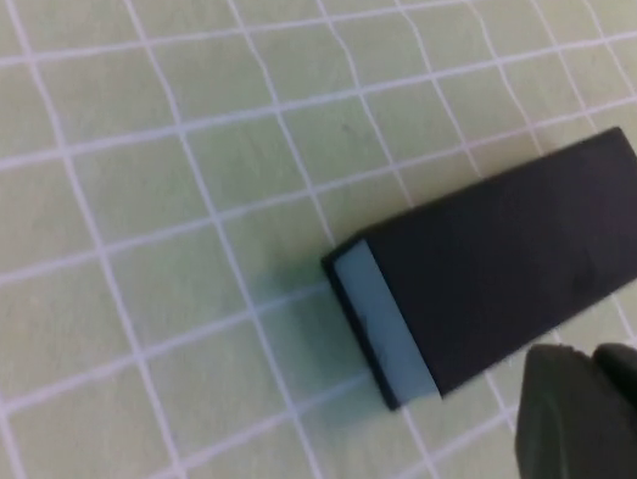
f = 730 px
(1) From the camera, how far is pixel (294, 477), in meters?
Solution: About 0.271 meters
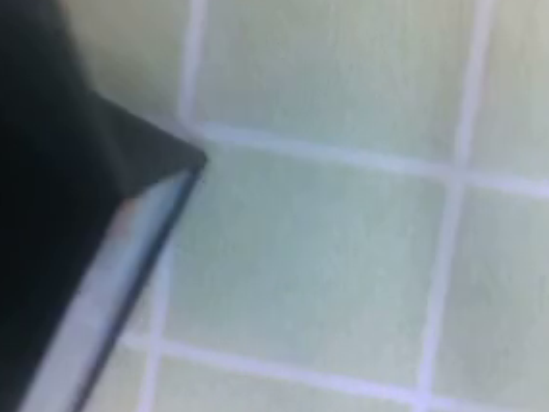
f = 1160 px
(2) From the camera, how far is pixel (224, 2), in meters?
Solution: About 0.202 meters
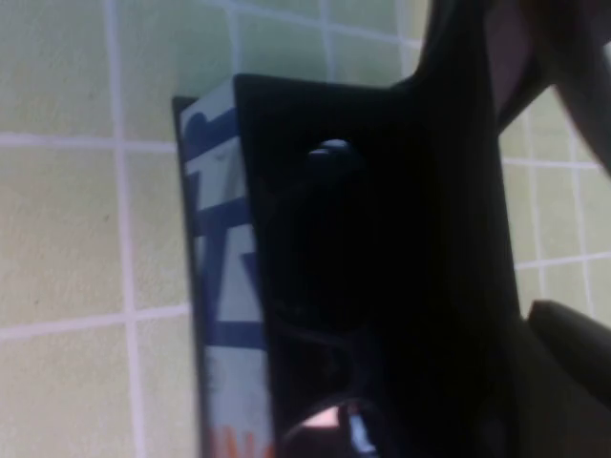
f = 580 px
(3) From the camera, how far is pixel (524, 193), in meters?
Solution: About 0.306 meters
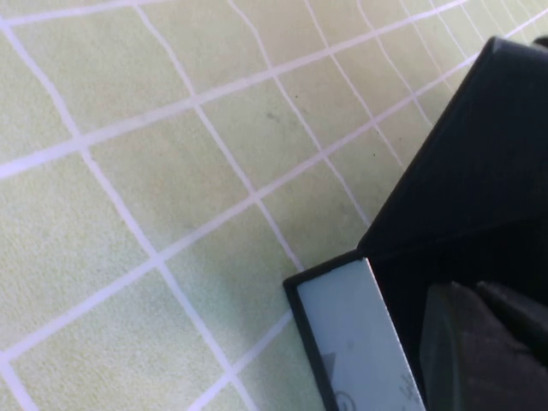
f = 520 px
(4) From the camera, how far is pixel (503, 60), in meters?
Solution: About 0.119 meters
